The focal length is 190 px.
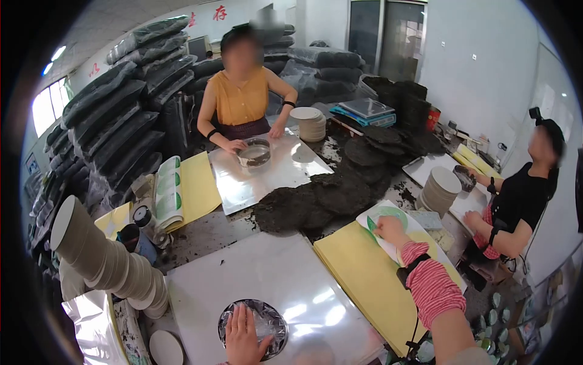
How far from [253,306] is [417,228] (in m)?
0.570

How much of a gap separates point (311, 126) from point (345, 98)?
64.81 inches

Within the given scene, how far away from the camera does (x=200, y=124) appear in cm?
90.6

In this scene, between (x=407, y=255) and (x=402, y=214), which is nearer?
(x=407, y=255)

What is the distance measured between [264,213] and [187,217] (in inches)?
13.50

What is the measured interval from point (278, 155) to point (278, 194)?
33.4 cm

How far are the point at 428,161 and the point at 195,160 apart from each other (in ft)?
4.543

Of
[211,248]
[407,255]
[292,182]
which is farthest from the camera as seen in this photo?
[292,182]

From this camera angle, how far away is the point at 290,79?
1.737 metres

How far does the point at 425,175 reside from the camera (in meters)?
0.855

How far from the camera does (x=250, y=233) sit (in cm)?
63.9

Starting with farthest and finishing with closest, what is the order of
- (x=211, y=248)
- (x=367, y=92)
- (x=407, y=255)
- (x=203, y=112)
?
(x=367, y=92)
(x=203, y=112)
(x=211, y=248)
(x=407, y=255)

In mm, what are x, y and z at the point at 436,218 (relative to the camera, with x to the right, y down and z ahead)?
(506, 110, 589)

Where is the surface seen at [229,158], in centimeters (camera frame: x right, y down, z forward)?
(-41.6, -17.5, 95.5)

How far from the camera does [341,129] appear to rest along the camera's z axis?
111.1 centimetres

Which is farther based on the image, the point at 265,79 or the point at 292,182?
the point at 265,79

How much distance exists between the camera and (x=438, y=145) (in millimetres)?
986

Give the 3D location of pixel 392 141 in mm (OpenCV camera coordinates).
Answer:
(405, -230, 789)

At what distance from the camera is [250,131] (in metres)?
1.026

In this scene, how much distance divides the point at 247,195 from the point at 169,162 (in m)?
0.554

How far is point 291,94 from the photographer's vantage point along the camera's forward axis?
3.455ft

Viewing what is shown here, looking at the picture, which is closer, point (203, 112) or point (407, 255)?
point (407, 255)

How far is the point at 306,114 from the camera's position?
3.080ft
